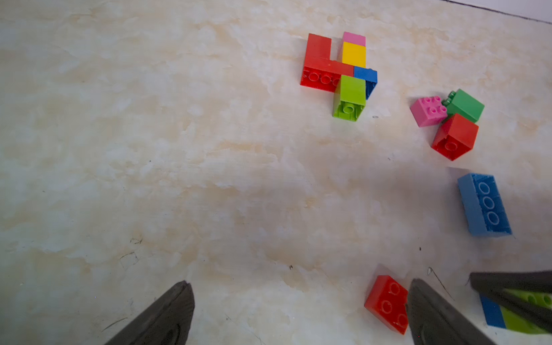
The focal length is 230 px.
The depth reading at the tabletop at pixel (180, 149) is 10.0 in.
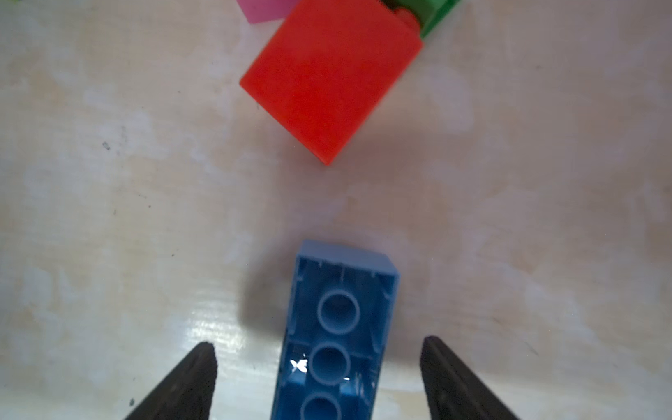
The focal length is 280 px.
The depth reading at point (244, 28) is 3.9 in.
